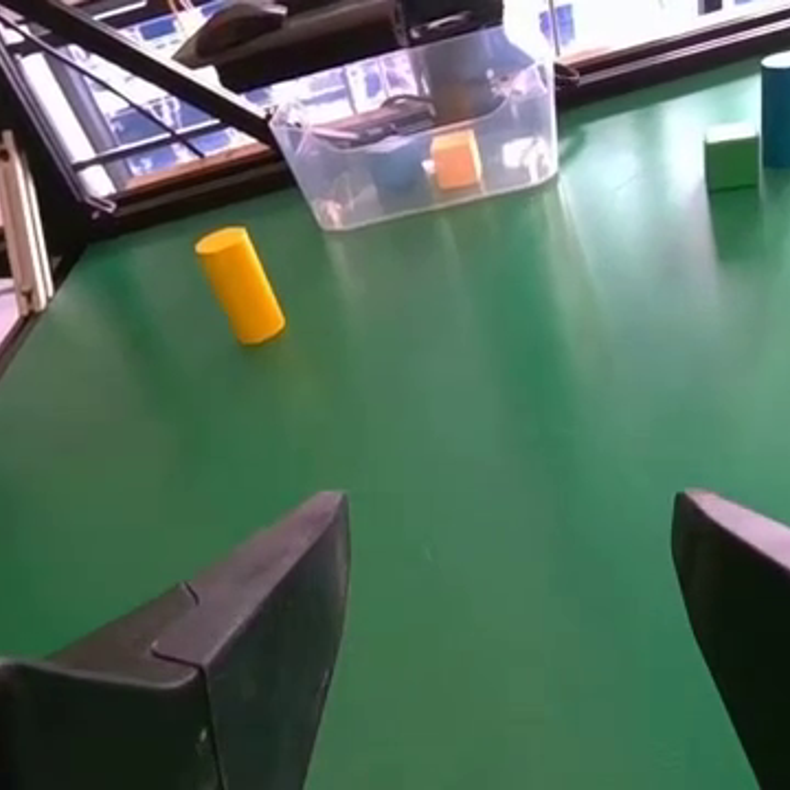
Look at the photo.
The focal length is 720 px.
If a line-scan sensor read this frame column by column starting from the left edge, which would it capture first, the yellow block at x=227, y=253 or the blue cylinder at x=786, y=69?
the yellow block

If you faced the camera, which of your ears, right or left, would be farther from the blue cylinder at x=786, y=69?
right

Wedging a spacer between the yellow block at x=227, y=253 and the small green block at x=734, y=139, should it be placed just right or left of the yellow block at x=227, y=253 in the image?
right

Is the strip of image to the left of the small green block at x=734, y=139 wider than the strip to its right?
yes

If this image loads line by line from the top down, which of the yellow block at x=227, y=253 or the blue cylinder at x=786, y=69 appears on screen first?
the blue cylinder

